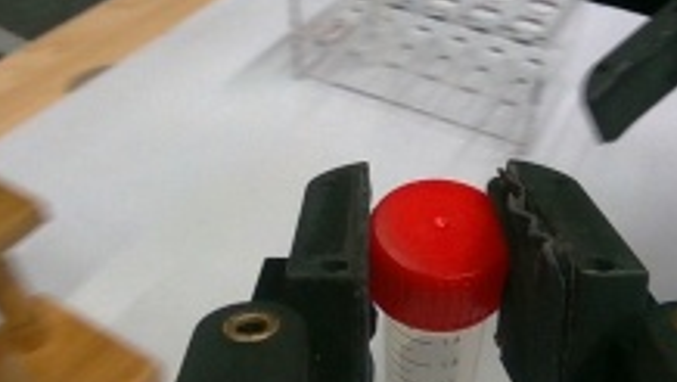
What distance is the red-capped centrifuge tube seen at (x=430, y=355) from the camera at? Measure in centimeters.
Somewhere near 9.7 centimeters.

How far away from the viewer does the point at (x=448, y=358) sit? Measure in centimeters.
I'd say 9.8 centimeters.

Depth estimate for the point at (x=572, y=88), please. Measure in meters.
0.424 meters or so.

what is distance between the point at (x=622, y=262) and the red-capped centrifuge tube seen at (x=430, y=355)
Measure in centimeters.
3.5 centimeters or so.

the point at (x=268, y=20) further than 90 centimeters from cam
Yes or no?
No

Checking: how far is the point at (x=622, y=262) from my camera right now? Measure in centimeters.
It's roughly 7.1 centimeters from the lens.

